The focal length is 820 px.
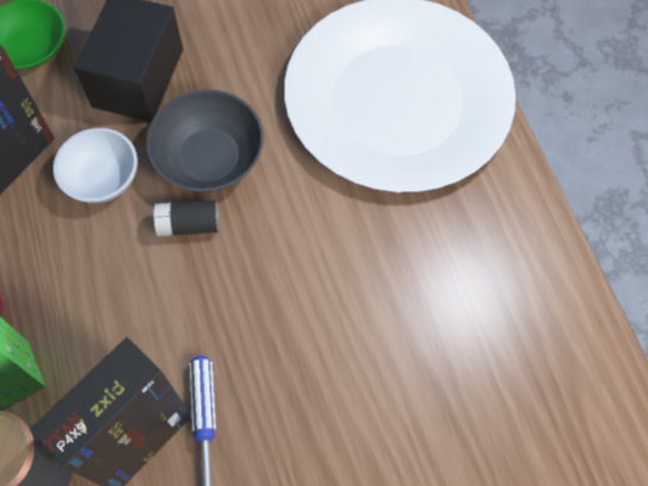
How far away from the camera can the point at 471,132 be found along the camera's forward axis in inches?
34.40

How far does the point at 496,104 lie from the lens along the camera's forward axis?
88.0 centimetres

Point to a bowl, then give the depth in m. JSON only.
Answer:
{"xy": [205, 140], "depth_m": 0.871}

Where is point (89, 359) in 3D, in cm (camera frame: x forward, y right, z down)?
(78.1, -22.5, 11.2)

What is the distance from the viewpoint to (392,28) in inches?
36.41

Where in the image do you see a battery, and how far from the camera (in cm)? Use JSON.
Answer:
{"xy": [186, 218], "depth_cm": 80.5}

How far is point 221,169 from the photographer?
85.8cm

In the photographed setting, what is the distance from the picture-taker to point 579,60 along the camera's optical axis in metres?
1.772

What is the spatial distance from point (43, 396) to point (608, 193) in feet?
4.062

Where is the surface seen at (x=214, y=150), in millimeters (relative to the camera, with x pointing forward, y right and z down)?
(867, -116, -99)

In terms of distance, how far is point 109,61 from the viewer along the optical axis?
82.3cm

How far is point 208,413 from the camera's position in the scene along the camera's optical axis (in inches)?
29.31

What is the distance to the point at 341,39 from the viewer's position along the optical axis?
3.002ft
